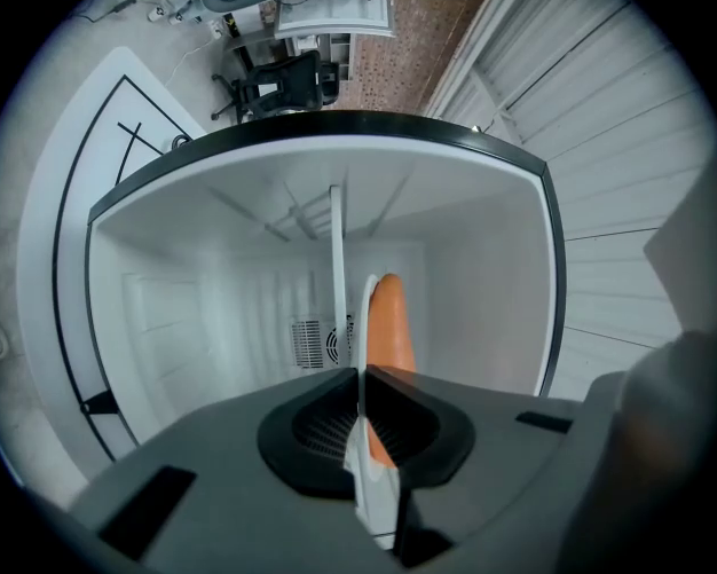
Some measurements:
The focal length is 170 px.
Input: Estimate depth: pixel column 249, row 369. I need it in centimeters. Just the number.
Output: 27.7
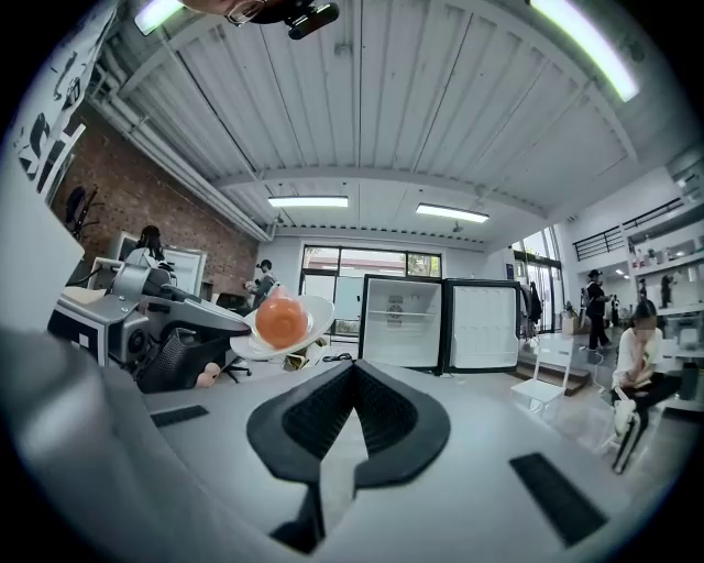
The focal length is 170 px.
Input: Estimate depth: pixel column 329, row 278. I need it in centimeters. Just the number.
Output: 402.8
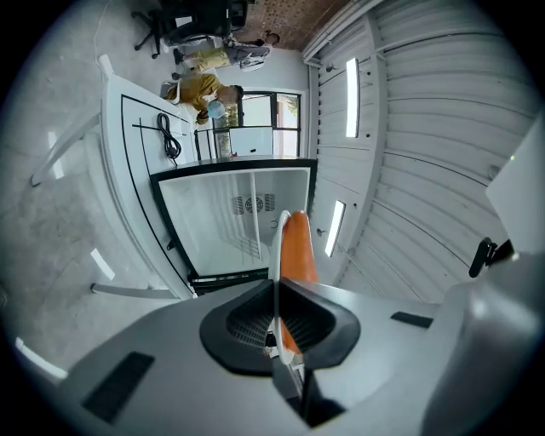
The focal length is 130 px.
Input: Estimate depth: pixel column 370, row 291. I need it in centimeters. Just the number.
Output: 179.2
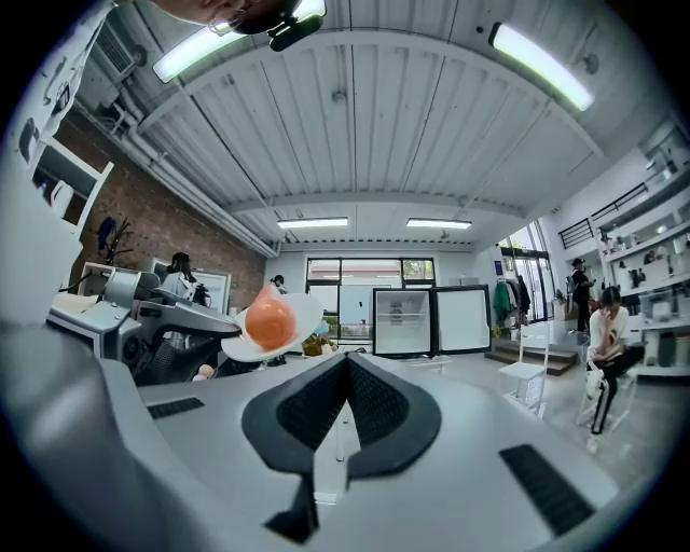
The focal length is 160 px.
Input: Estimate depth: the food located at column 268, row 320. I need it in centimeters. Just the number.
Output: 12.4
